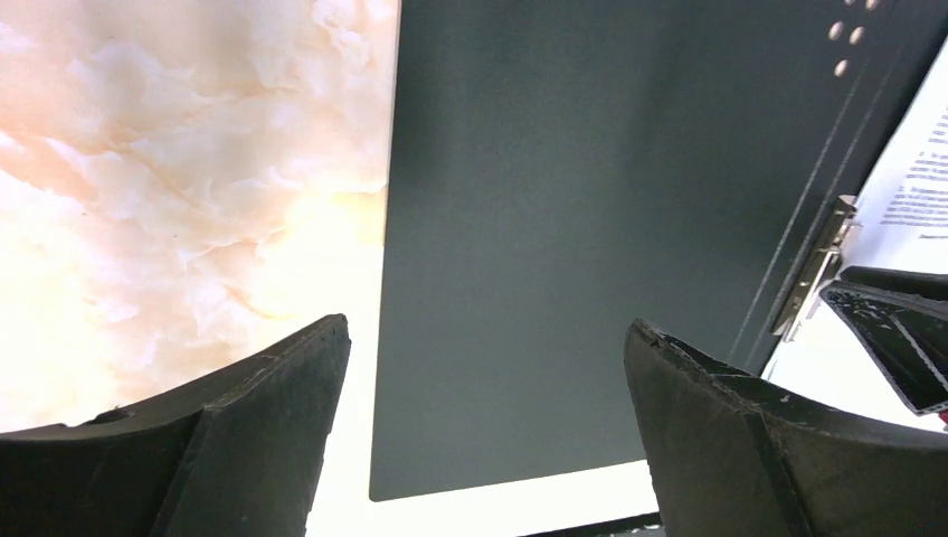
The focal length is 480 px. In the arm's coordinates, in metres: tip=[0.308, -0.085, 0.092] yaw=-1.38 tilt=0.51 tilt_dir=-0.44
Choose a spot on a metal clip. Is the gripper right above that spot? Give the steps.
Metal clip: pixel (841, 229)
Spot straight below the gripper: (427, 238)
Gap right in the image: about 0.251 m
Gap up in the image: about -0.023 m
Image right, in the arm's axes = (cos(yaw), sin(yaw)) = (cos(-1.38), sin(-1.38)) = (0.190, -0.982)
Image up, in the arm's axes = (-sin(yaw), cos(yaw)) = (0.982, 0.190)
Move = gap right * image right + gap up * image up = 0.251 * (0.190, -0.982) + (-0.023) * (0.982, 0.190) = (0.025, -0.251) m
New position = tip + move = (0.308, -0.085) + (0.025, -0.251) = (0.333, -0.336) m
Length of the move = sqrt(0.025^2 + (-0.251)^2) = 0.252 m
Lined up (within 0.02 m)? 0.252 >= 0.02, so no
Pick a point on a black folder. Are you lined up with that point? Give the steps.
Black folder: pixel (636, 139)
Spot straight below the gripper: (427, 238)
Gap right in the image: about 0.099 m
Gap up in the image: about 0.039 m
Image right, in the arm's axes = (cos(yaw), sin(yaw)) = (cos(-1.38), sin(-1.38)) = (0.190, -0.982)
Image up, in the arm's axes = (-sin(yaw), cos(yaw)) = (0.982, 0.190)
Move = gap right * image right + gap up * image up = 0.099 * (0.190, -0.982) + 0.039 * (0.982, 0.190) = (0.057, -0.090) m
New position = tip + move = (0.308, -0.085) + (0.057, -0.090) = (0.365, -0.175) m
Length of the move = sqrt(0.057^2 + (-0.090)^2) = 0.107 m
Lined up (within 0.02 m)? 0.107 >= 0.02, so no
